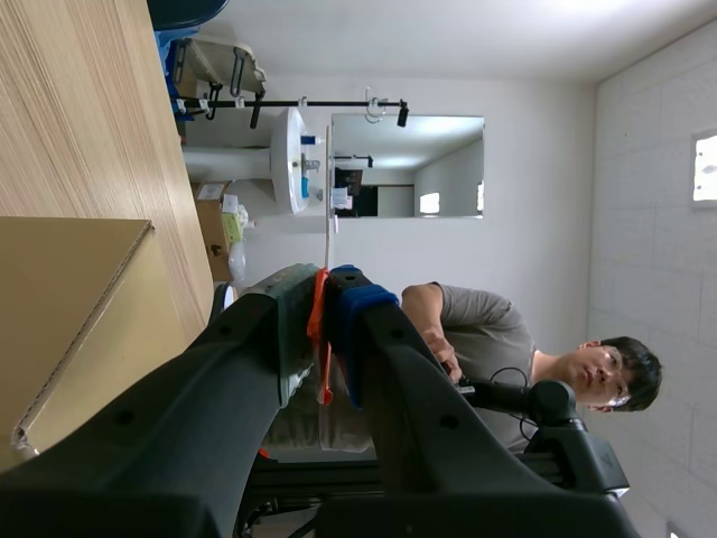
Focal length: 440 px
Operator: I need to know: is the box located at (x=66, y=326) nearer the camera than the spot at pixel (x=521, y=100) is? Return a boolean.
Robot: True
